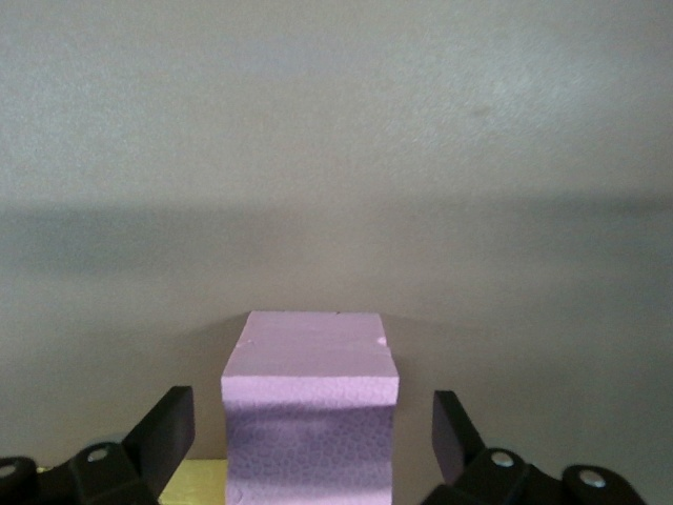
Flicking between left and right images of a stereo camera here, which would appear to jump more: the yellow block at (197, 481) or the lilac block at (309, 378)?
1: the lilac block
2: the yellow block
=> 1
A vertical line starts at the photo's centre and slides sideways. To cross the yellow block at (197, 481) before reaching a side edge, which way should it slide, right or left?
1: right
2: left
=> 2
If I tell someone to run a cable straight from the camera to one object, which needs less cable, the yellow block at (197, 481) or the lilac block at (309, 378)?
1: the yellow block
2: the lilac block
=> 2
After a vertical flip of this frame, where would the yellow block at (197, 481) appear: right or left?
1: left
2: right
=> 1
